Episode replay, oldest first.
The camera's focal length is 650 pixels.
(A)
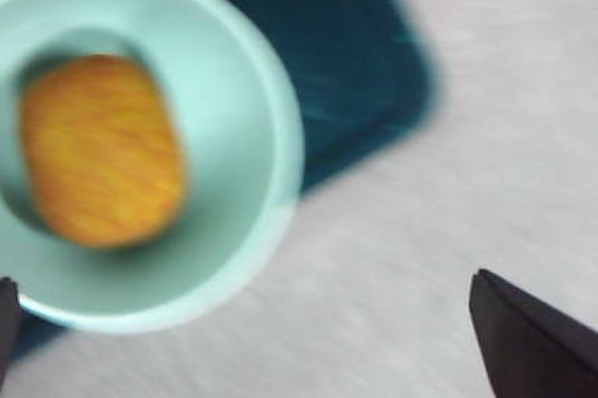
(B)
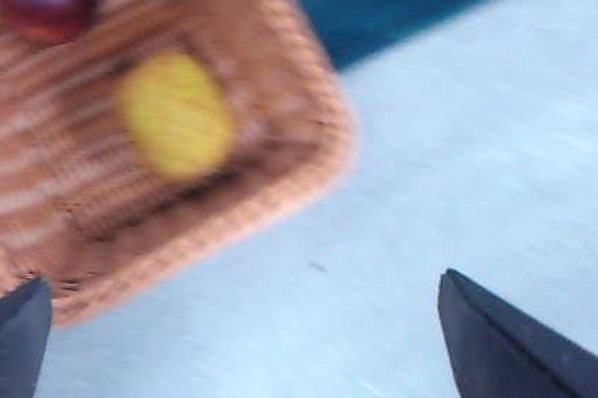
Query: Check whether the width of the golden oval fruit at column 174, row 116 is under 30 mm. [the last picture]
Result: No
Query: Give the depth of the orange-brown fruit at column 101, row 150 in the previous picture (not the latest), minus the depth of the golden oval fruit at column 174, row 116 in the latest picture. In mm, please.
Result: -109 mm
